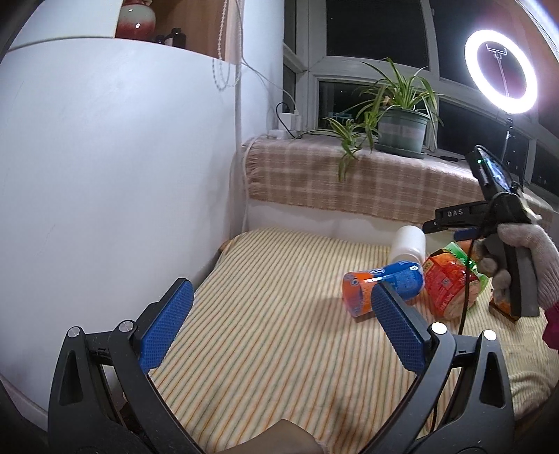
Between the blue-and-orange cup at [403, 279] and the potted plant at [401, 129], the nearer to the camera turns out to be the blue-and-orange cup.
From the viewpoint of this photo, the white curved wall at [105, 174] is one hundred eighty-nine millimetres away.
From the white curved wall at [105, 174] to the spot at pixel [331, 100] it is one thousand one hundred forty-two millimetres.
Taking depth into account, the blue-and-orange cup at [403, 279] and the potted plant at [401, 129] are three hundred sixty millimetres apart.
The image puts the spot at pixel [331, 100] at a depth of one thousand twenty-six millimetres.
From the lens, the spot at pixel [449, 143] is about eight hundred sixty-five millimetres away.
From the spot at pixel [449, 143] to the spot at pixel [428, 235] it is eight hundred eighty-eight millimetres.
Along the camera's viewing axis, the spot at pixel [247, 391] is one hundred seventy-four millimetres out.
